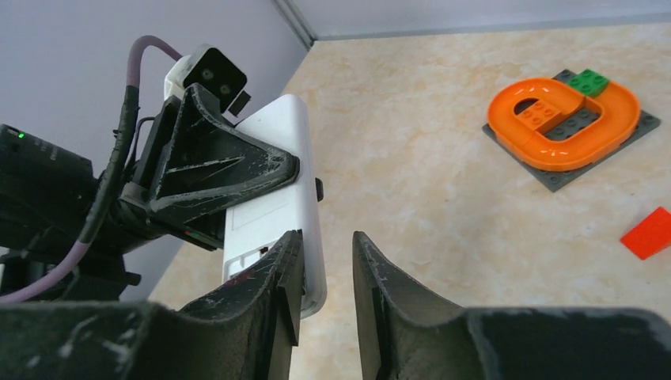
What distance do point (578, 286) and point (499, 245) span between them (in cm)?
8.2

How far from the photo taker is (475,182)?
43.7 cm

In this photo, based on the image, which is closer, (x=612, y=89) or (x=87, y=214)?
(x=87, y=214)

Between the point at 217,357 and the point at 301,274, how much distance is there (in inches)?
3.34

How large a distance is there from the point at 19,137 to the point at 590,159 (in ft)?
1.619

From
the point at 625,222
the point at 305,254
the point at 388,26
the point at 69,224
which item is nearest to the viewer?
the point at 305,254

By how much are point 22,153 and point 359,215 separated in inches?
14.77

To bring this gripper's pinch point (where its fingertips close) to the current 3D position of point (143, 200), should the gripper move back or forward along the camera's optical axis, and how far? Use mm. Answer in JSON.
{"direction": "forward", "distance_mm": 38}

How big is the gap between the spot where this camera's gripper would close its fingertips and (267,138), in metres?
0.078

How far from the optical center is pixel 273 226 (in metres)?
0.163

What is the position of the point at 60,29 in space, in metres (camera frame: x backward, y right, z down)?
(-0.508, -0.413, -0.244)

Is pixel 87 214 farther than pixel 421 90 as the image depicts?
No

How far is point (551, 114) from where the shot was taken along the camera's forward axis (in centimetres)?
39.8

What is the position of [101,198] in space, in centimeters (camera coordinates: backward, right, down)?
(-19.8, -13.7, 0.4)

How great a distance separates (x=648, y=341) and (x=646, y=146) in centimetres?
45.1

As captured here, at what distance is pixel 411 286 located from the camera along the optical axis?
0.289 feet

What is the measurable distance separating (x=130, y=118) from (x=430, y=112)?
0.436 meters

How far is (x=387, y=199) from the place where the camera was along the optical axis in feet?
1.606

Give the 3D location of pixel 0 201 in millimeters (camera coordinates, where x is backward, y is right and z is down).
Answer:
(-201, -199, 5)

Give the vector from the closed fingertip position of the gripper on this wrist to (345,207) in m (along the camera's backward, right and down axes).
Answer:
(-0.372, 0.019, 0.003)

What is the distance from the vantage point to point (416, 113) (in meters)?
0.542

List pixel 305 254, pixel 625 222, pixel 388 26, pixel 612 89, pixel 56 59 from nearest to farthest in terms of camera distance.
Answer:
pixel 305 254
pixel 625 222
pixel 612 89
pixel 56 59
pixel 388 26

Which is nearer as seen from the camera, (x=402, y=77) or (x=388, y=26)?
(x=402, y=77)

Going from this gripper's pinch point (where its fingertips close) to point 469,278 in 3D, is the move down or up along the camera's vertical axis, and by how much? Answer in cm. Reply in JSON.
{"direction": "down", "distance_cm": 7.6}

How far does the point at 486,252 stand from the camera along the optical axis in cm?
38.9

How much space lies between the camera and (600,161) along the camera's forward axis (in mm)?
373

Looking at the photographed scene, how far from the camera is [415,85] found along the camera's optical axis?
572mm
